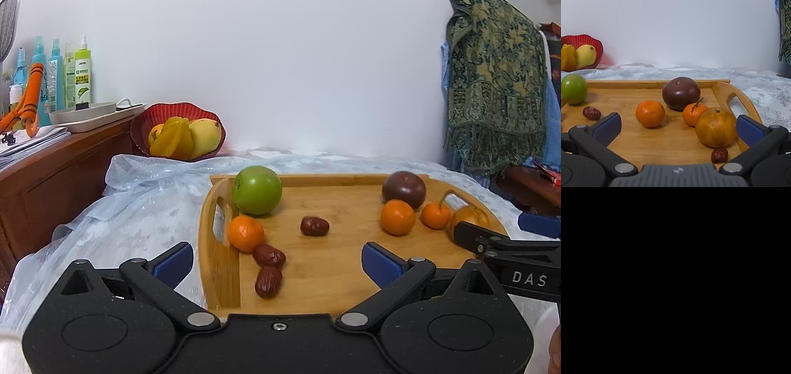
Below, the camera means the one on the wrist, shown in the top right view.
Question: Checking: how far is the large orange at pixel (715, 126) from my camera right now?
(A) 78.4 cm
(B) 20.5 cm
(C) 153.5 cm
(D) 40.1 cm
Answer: (B) 20.5 cm

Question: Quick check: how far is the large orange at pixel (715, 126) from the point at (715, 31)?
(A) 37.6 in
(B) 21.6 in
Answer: (B) 21.6 in

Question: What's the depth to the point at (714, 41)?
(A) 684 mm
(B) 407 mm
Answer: (A) 684 mm

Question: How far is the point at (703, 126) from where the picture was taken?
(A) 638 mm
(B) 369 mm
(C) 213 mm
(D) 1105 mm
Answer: (C) 213 mm

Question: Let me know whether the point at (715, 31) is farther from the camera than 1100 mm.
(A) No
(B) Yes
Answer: (A) No

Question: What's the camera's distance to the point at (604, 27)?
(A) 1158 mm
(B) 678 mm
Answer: (B) 678 mm

